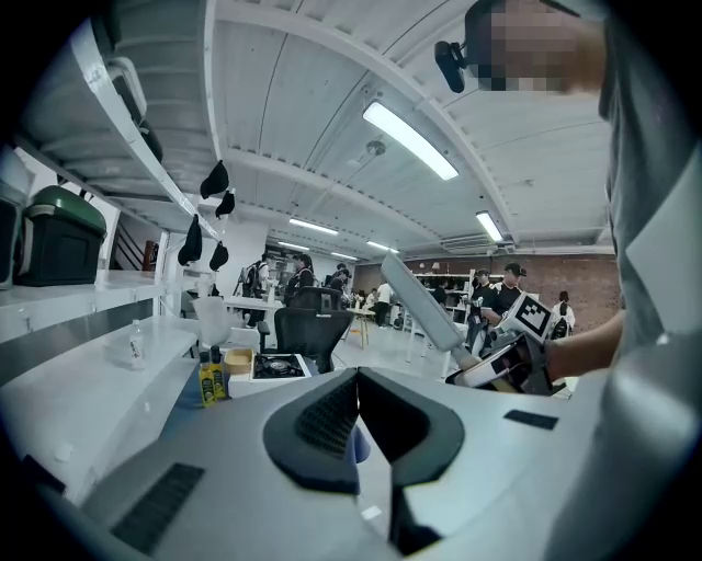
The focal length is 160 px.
What's the z-distance of point (457, 274) from the camera?
a. 1.9 m
b. 16.0 m
c. 7.9 m
d. 3.9 m
=> d
How far is point (420, 235) from me, looking through this camera?
a. 2.6 m
b. 3.8 m
c. 5.6 m
d. 1.8 m
=> b
What distance separates point (414, 238) from the camera?
a. 7.1 m
b. 2.7 m
c. 4.4 m
=> c
Does point (335, 242) appear closer to the camera than point (261, 147) in this picture?
a. No
b. Yes
=> a
Estimate the distance that separates point (383, 137) and point (420, 235).
a. 2.9 m
b. 5.8 m
=> a
